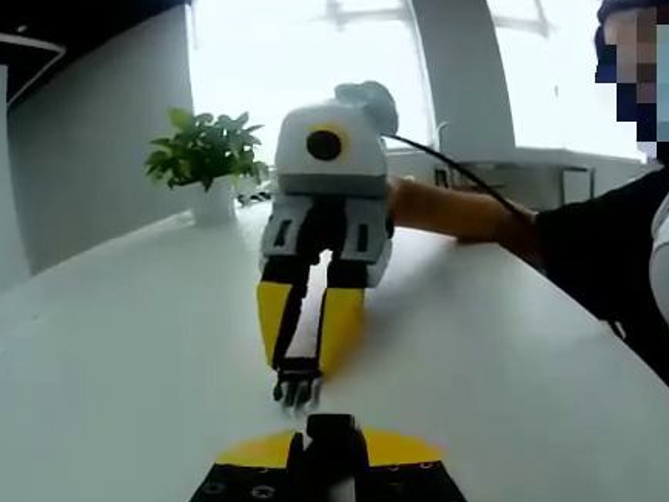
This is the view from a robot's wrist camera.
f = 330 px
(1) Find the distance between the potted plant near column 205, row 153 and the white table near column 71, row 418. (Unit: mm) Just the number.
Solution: 848
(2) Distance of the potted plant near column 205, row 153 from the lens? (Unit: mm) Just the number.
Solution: 860
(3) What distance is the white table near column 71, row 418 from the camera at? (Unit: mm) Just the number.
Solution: 133
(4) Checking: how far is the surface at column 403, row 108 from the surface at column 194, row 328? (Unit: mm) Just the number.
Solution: 2402
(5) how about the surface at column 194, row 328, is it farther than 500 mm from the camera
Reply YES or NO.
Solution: NO
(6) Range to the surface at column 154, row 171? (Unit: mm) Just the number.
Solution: 898
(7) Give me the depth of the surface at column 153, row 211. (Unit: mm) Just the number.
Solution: 2363
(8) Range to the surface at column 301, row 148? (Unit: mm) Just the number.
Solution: 204
